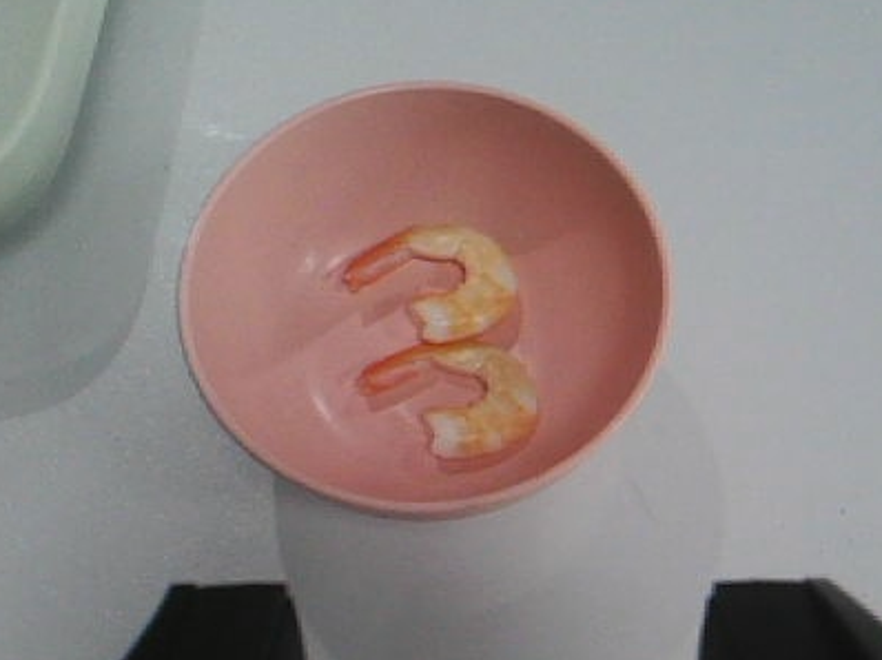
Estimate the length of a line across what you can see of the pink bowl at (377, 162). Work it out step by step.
Actual size ≈ 13.3 cm
Edges: (180, 300), (668, 300)
Size in pixels = 668 - 180 = 488 px
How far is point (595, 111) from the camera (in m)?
0.397
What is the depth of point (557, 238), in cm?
34.3
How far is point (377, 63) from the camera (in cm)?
40.4
